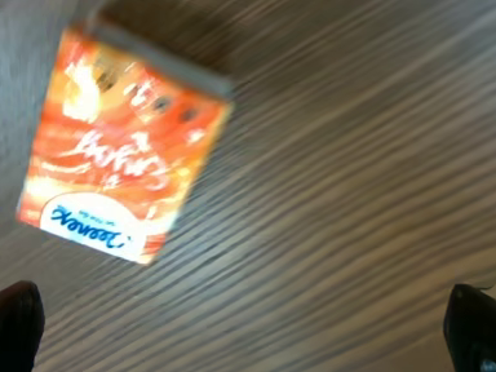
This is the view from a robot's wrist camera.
How far sideways must you move the gripper to be aligned with the snack bag @ (x=137, y=109)? Answer in cm. left 3.2
After a 10 centimeters push forward along its pointing axis, is the end effector still shy of the snack bag @ (x=137, y=109)? Return a boolean. False
For the gripper to line up with the snack bag @ (x=137, y=109), what vertical move in the end effector's frame is needed? Answer in cm. up 3.0
